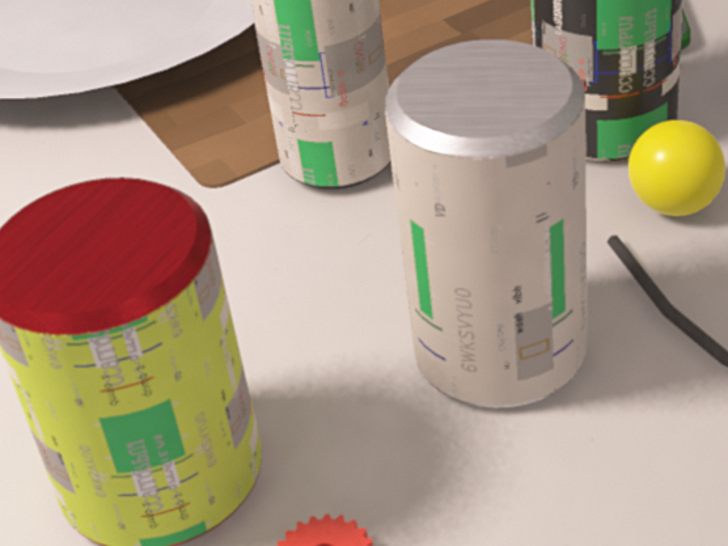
Distance of the ball seen at <677, 168> from the lens? Round it. Answer in a sentence.
Answer:
It's about 22 inches away.
Tell me the distance from the viewpoint to the spot at pixel <461, 278>. Round it. Answer in a sentence.
Answer:
Its depth is about 19 inches.
Estimate how far from the lens the can seen at <317, 21> is. Round it. Answer in a sentence.
Answer:
Its depth is about 22 inches.
Find the depth of the spot at pixel <403, 197>. Round it. Answer in a sentence.
Answer:
I'd estimate 18 inches.
